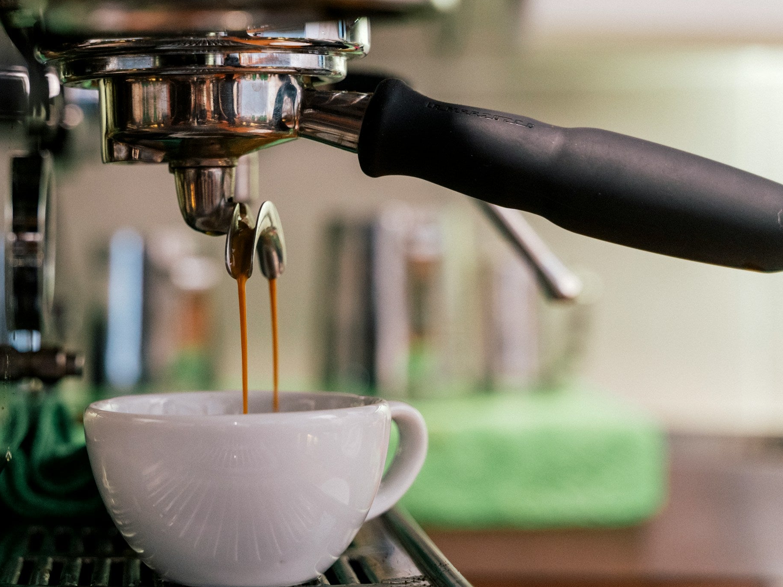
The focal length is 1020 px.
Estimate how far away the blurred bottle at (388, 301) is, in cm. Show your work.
Edges: (393, 205), (387, 395)
Real span ≈ 24.5 cm
Span in pixels = √((393 - 387)² + (395 - 205)²) = 190 px
Distance = focal length × real span / span in pixels = 1020 × 24.5 / 190 = 131.5 cm
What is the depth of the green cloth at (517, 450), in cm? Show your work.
Edges: (402, 498), (664, 498)
Real span ≈ 27.9 cm
Span in pixels = 664 - 402 = 262 px
Distance = focal length × real span / span in pixels = 1020 × 27.9 / 262 = 108.6 cm
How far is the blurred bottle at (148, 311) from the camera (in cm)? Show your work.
Edges: (158, 230), (158, 389)
Real span ≈ 20.5 cm
Span in pixels = 389 - 230 = 159 px
Distance = focal length × real span / span in pixels = 1020 × 20.5 / 159 = 131.5 cm
